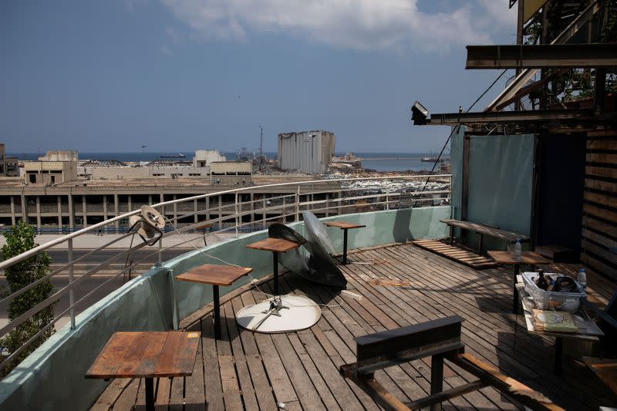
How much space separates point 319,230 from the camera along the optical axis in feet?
22.5

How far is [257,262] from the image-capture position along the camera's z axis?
711 centimetres

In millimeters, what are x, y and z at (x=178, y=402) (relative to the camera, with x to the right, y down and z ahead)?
(-1086, 1644, 3670)

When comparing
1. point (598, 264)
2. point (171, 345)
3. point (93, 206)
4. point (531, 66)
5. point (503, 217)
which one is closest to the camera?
point (171, 345)

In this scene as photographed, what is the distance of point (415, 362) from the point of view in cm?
441

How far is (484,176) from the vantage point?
952 cm

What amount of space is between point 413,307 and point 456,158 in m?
5.42

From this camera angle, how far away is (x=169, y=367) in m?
2.76

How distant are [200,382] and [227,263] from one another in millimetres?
2505

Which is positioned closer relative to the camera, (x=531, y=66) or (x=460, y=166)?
(x=531, y=66)

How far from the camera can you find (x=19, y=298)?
71.5 feet

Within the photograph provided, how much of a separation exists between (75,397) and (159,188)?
2830 inches

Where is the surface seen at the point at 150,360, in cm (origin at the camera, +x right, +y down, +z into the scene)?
(-103, 101, 286)

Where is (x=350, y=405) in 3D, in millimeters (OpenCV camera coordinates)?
(355, 1685, 3705)

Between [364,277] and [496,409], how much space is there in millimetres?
3943

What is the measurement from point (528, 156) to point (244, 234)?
18.3ft

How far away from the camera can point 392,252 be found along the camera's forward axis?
30.5 feet

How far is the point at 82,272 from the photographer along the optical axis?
32469 millimetres

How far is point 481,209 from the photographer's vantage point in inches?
379

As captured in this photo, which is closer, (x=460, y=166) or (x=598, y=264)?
(x=598, y=264)

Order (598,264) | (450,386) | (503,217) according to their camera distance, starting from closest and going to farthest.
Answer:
(450,386) → (598,264) → (503,217)

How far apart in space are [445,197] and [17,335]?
61.9 feet

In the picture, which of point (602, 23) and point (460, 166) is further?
point (460, 166)
